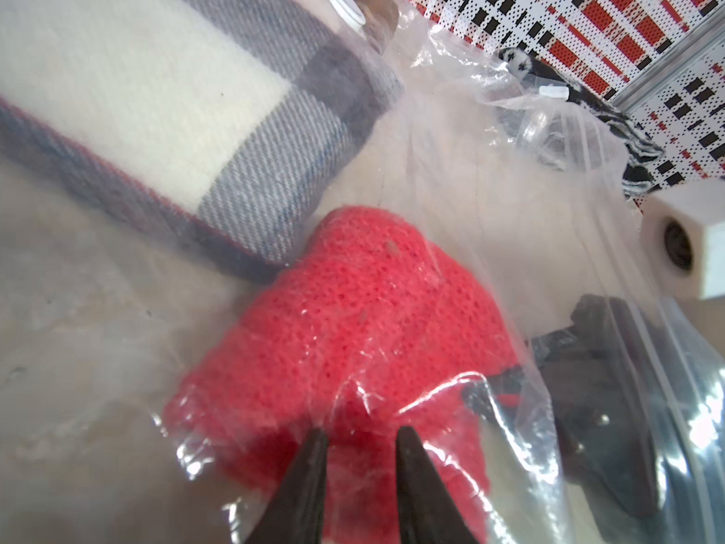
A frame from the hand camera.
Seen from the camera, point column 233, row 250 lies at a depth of 4.7 in.
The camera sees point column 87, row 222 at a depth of 5.0 in.
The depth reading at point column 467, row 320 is 5.2 in.
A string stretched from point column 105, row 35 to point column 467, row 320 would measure 6.5 in.
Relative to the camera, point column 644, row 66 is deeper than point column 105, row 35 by 22.3 in.
